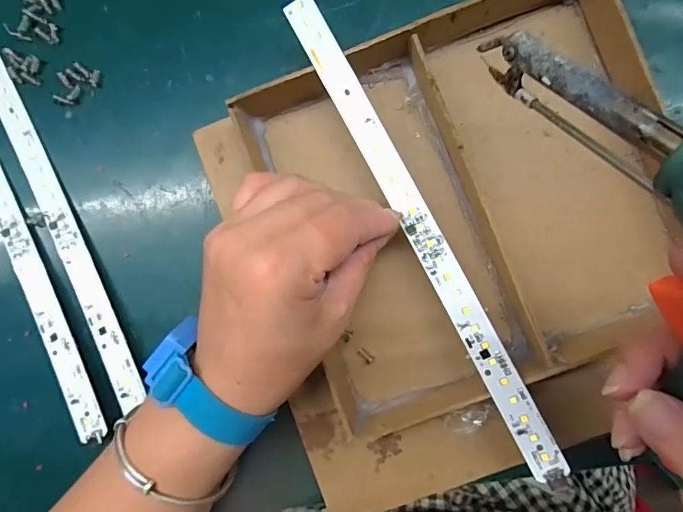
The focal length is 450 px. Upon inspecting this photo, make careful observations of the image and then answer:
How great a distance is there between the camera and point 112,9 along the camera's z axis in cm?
30.1

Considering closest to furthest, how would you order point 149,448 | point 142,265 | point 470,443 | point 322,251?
1. point 322,251
2. point 149,448
3. point 470,443
4. point 142,265

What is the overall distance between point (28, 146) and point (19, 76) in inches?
1.88

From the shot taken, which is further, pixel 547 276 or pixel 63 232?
pixel 63 232

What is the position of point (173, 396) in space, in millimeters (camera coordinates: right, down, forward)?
(-76, 64, 214)

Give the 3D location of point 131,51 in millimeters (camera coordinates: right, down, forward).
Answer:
(-139, -137, 298)

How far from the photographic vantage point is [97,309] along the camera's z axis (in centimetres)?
29.0

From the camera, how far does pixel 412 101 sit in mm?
273

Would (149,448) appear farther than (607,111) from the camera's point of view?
Yes

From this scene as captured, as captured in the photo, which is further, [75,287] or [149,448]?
[75,287]

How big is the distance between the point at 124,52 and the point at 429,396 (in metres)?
0.296

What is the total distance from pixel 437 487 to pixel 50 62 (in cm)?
36.6

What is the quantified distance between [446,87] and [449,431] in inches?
8.17

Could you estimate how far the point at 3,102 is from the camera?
0.998 feet

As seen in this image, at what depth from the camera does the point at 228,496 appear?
347 mm

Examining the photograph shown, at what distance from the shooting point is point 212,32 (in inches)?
11.56

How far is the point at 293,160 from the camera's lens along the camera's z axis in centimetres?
28.5

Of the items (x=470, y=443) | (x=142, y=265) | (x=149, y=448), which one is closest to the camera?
(x=149, y=448)

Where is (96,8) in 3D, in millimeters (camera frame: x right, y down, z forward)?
(-164, -167, 301)

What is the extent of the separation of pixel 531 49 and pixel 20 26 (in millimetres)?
324

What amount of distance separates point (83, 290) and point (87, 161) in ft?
0.279

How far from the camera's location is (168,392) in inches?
8.44

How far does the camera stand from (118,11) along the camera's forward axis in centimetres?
30.1
